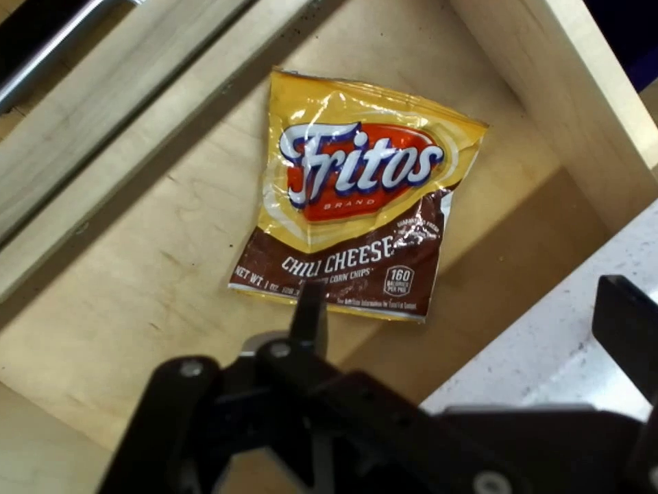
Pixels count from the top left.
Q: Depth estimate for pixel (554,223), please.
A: 31.2cm or so.
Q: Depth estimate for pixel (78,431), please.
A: 33.9cm or so.
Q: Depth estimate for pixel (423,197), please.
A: 29.7cm or so.
